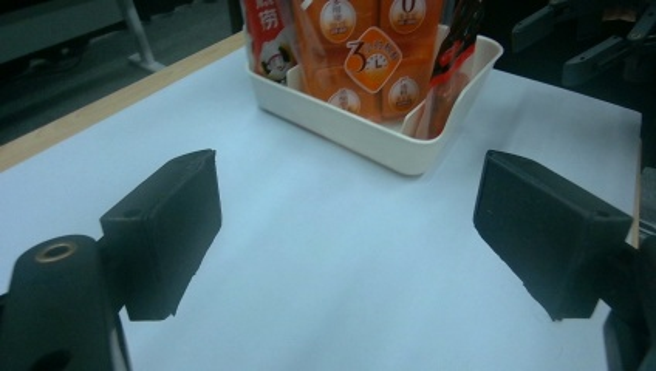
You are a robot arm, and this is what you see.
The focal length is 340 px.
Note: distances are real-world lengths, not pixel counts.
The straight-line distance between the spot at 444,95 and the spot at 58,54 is 2139 millimeters.
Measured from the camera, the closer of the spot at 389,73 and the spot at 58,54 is the spot at 389,73.
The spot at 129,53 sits 1817 millimeters from the camera.
